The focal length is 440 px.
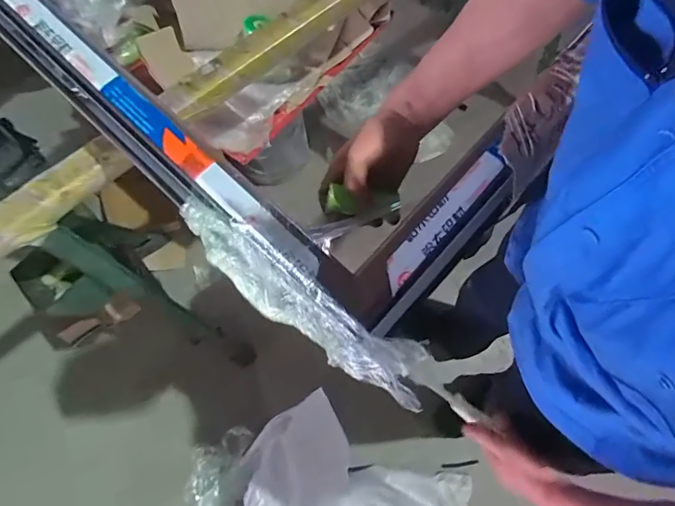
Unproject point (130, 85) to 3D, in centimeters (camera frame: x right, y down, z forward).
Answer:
(-21.5, -17.5, 45.6)

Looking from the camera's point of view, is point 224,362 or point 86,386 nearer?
point 86,386

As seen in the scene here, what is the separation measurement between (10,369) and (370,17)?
1.388m

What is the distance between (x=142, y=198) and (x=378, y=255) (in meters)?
1.183

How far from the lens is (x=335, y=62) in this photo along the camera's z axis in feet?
2.862

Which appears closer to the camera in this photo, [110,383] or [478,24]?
[478,24]

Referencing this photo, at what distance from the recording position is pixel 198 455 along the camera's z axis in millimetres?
1230

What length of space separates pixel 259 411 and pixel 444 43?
1.147 metres

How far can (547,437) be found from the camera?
629 mm

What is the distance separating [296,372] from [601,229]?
1.160 metres

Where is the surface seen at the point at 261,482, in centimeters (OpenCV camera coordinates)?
(-16.6, 50.6, 100.0)

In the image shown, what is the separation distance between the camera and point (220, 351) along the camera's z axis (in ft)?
4.162

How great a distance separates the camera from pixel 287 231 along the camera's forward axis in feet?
1.343

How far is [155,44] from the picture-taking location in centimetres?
82.4

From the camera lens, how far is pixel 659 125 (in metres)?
0.226

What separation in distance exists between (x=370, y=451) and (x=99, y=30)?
121.3cm

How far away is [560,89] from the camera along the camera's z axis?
0.435 metres

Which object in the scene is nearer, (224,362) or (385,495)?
(385,495)

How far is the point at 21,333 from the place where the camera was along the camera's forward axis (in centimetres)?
144.8

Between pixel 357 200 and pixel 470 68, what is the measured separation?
184mm

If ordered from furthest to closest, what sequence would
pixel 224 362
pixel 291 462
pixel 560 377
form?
1. pixel 224 362
2. pixel 291 462
3. pixel 560 377

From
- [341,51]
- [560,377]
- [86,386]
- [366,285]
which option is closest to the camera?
[366,285]

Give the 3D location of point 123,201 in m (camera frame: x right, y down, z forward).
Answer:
(-0.650, -0.159, 1.350)
